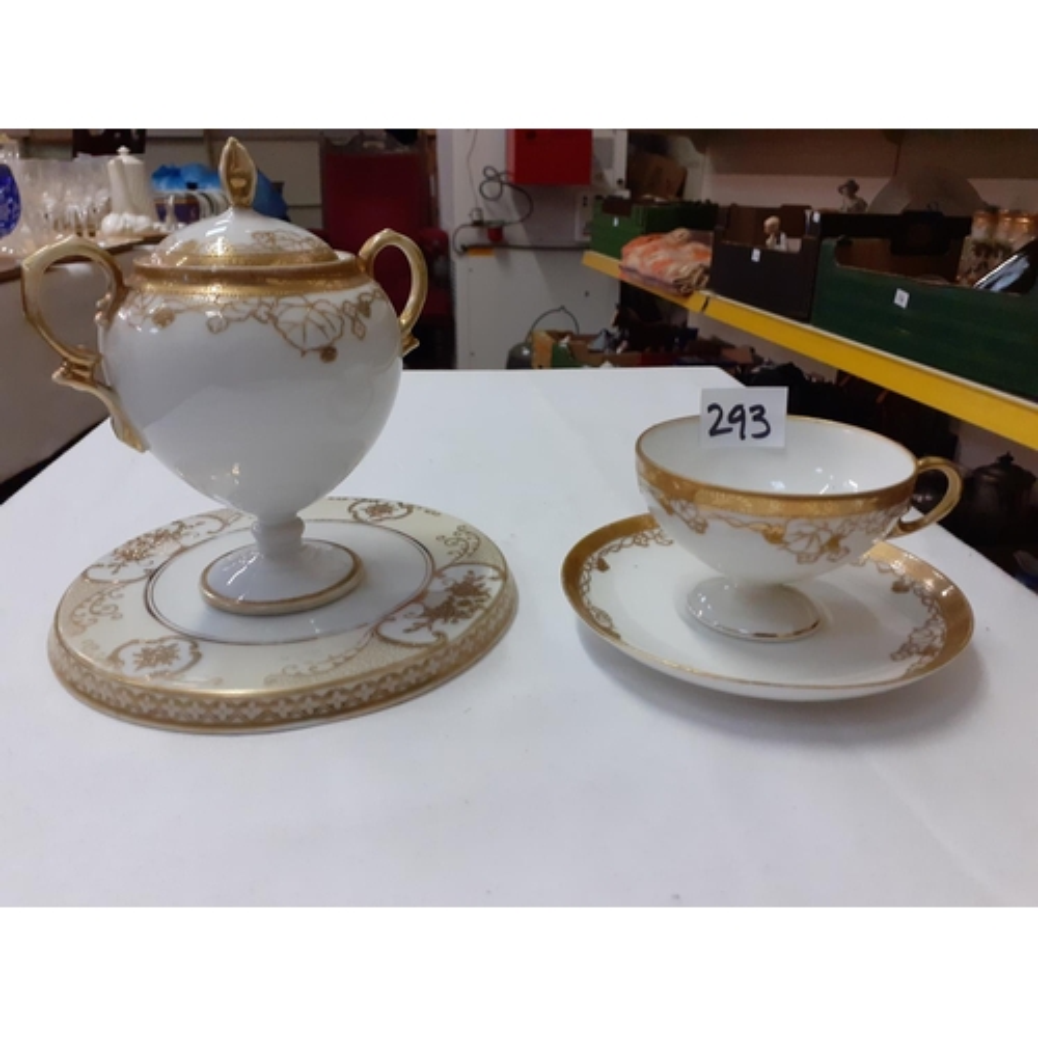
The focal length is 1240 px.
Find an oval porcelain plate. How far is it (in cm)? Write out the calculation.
Position in the image: (825, 665)
Endpoints: (567, 594), (966, 644)
Size in pixels = √((966 - 567)² + (644 - 594)²) = 402 px
Real size ≈ 14.4 cm
Depth = focal length × real size / size in pixels = 1240 × 14.4 / 402 = 44.4 cm
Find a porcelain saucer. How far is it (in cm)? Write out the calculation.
Position in the image: (281, 657)
Endpoints: (52, 652), (513, 590)
Size in pixels = √((513 - 52)² + (652 - 590)²) = 465 px
Real size ≈ 16.6 cm
Depth = focal length × real size / size in pixels = 1240 × 16.6 / 465 = 44.3 cm
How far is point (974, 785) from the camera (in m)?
0.39
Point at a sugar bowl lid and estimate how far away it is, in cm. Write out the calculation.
Position in the image: (239, 235)
Endpoints: (135, 262), (351, 258)
Size in pixels = √((351 - 135)² + (262 - 258)²) = 216 px
Real size ≈ 7.3 cm
Depth = focal length × real size / size in pixels = 1240 × 7.3 / 216 = 41.9 cm
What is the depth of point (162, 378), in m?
0.41
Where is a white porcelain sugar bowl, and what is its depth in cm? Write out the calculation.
Position in the image: (248, 376)
Endpoints: (227, 144), (326, 601)
Size in pixels = √((326 - 227)² + (601 - 144)²) = 468 px
Real size ≈ 15.8 cm
Depth = focal length × real size / size in pixels = 1240 × 15.8 / 468 = 41.9 cm
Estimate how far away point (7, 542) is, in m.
0.54
